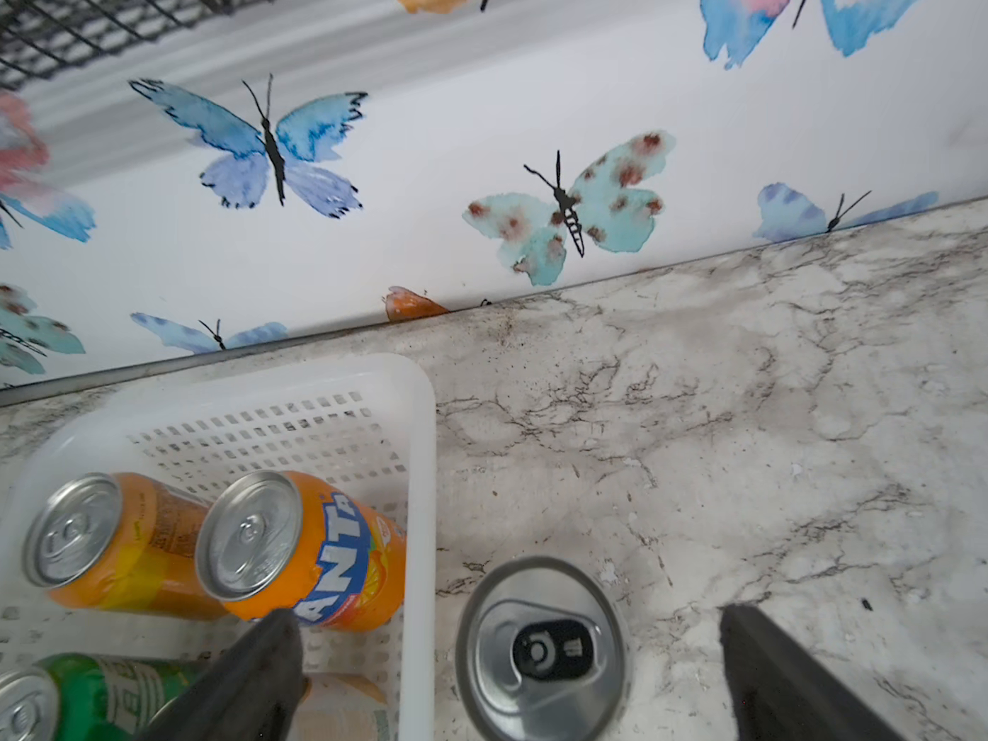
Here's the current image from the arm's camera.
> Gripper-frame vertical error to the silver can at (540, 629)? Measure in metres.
down by 0.047 metres
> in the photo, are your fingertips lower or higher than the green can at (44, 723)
higher
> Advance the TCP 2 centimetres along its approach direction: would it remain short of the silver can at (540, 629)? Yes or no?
yes
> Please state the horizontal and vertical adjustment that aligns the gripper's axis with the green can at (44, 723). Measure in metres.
left by 0.189 metres, down by 0.122 metres
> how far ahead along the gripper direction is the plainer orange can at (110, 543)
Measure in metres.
0.108 metres
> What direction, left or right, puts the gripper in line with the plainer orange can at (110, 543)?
left
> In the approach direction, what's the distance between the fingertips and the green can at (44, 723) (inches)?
2.0 inches
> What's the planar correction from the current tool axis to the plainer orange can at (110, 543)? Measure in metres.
left by 0.192 metres, down by 0.087 metres
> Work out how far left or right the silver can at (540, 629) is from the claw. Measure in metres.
right by 0.012 metres
